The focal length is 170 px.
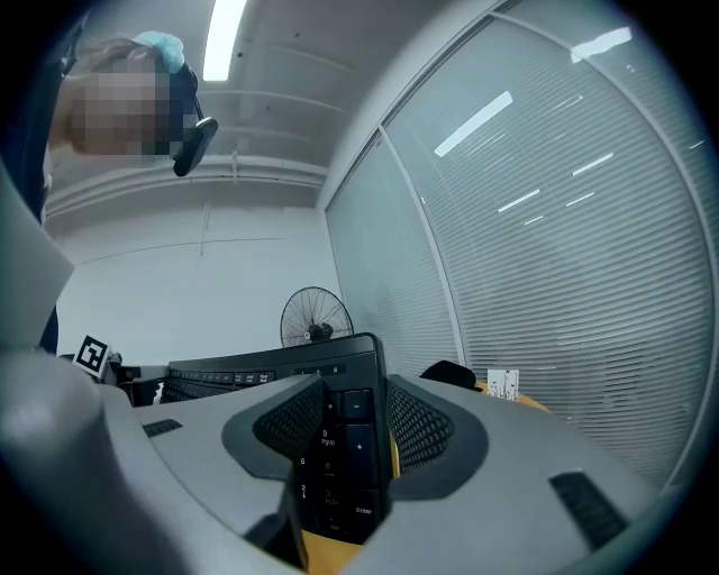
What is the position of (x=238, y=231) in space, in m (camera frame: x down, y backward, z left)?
(-0.594, -1.496, 1.273)

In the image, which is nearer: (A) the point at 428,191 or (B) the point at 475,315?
(B) the point at 475,315

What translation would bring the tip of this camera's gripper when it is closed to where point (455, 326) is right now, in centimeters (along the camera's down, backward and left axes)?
(12.3, -61.9, -44.9)

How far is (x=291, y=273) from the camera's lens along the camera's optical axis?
1.656 meters

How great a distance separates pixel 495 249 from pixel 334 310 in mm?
1127

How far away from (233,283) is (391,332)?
145.7cm

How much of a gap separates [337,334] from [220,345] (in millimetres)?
1039

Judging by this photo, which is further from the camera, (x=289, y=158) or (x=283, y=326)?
(x=289, y=158)

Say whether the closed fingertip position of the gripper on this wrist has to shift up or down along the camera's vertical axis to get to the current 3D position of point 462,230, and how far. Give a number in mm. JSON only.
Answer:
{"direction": "up", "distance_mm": 308}

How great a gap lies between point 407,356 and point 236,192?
95.25 inches

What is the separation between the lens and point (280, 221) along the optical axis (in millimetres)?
1746

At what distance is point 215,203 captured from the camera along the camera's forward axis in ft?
4.672

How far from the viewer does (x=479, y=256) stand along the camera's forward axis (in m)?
0.616

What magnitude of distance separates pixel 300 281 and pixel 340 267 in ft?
1.462

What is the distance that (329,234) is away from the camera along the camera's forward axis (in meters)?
1.757

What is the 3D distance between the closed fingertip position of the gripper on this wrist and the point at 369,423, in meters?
0.037

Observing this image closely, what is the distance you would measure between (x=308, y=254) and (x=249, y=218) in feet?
2.554

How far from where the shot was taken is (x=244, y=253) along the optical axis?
1476 millimetres

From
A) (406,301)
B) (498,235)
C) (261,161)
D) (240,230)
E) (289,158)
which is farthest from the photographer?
(289,158)

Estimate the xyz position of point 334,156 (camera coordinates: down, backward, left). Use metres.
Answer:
(-1.382, -1.499, 0.280)

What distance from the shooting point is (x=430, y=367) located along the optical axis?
684 millimetres

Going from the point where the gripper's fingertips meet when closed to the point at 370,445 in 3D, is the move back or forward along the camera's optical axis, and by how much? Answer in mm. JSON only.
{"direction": "back", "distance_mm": 28}

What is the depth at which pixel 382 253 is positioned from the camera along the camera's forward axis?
112.0 cm

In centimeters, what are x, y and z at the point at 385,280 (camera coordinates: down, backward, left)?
(-5.7, -112.3, -16.6)

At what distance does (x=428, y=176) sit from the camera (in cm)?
74.7

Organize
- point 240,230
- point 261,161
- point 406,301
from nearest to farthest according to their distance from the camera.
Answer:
point 406,301
point 261,161
point 240,230

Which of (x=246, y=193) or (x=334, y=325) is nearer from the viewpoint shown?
(x=334, y=325)
